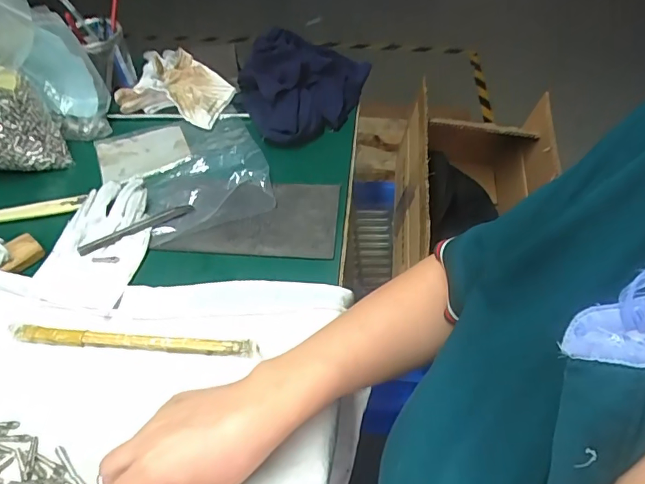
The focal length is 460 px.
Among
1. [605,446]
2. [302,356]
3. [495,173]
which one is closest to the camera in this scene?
[605,446]

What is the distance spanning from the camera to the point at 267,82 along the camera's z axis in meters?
0.598

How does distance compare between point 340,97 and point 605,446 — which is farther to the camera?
point 340,97

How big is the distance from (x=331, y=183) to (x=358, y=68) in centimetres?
23.7

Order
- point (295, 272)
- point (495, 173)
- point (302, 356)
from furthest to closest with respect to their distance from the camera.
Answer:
point (495, 173), point (295, 272), point (302, 356)

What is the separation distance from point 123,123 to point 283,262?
0.340 m

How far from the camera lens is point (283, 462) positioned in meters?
0.340

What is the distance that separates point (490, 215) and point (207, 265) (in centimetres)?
55.0

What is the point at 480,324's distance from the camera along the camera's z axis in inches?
10.03

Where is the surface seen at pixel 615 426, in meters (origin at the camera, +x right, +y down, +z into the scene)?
(0.104, 0.066, 0.163)

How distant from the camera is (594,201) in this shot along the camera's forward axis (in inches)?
8.63

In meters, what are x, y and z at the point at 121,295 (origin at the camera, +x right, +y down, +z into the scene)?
(-0.194, 0.051, 0.439)

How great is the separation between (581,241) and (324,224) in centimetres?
31.0

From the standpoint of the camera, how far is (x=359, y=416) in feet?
1.504

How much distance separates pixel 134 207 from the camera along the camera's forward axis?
0.508 m

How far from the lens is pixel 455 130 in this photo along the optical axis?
692 millimetres

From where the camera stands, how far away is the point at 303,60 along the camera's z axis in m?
0.615

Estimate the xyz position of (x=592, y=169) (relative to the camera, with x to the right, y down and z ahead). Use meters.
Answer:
(0.138, -0.037, 0.233)

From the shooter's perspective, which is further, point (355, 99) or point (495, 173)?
point (495, 173)

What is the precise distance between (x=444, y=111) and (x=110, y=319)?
1110 mm

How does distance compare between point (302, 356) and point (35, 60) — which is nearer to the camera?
point (302, 356)

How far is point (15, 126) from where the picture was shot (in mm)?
524

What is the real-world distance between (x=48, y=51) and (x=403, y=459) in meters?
0.622
